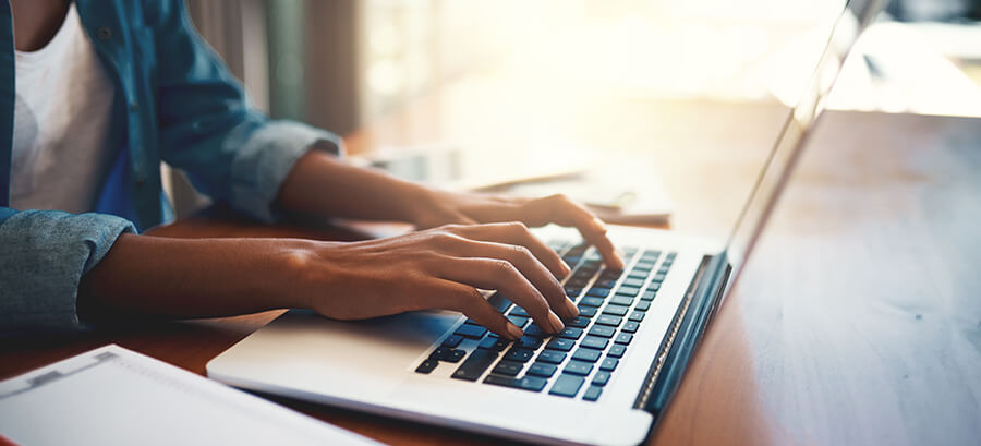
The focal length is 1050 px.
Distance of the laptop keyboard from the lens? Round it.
Estimated at 0.69 m.

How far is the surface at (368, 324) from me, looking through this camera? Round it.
It's about 0.71 m away.

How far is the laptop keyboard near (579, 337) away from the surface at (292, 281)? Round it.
About 0.20 m apart.

